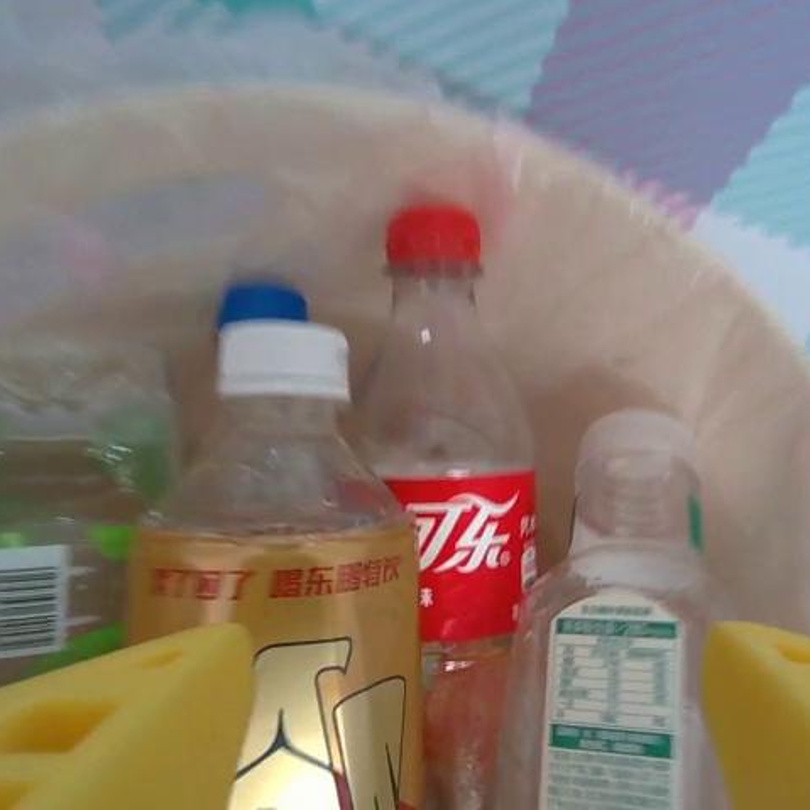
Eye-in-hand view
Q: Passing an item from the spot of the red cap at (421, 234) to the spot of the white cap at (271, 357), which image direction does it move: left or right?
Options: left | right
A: left
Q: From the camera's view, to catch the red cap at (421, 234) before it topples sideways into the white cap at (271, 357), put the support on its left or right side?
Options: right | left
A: left
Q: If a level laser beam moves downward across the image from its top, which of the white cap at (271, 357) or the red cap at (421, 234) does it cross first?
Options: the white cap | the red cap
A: the red cap
